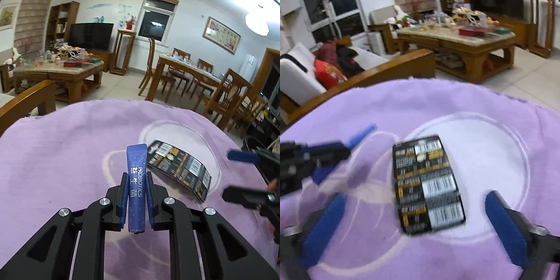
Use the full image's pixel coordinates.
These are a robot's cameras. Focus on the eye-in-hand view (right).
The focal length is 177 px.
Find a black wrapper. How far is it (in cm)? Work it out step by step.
Pixel: (428, 183)
Opposite edges: (394, 191), (455, 178)
Span in the image = √((455 - 394)² + (191 - 178)²) = 62 px
True span ≈ 6.3 cm
Distance = focal length × true span / span in the image = 177 × 6.3 / 62 = 18.0 cm
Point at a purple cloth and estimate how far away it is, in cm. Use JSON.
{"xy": [554, 170], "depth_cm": 14.9}
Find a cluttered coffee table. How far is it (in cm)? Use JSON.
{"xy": [469, 40], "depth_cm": 129.1}
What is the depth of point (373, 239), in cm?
15.6
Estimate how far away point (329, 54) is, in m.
1.10
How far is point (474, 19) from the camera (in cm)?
150.9
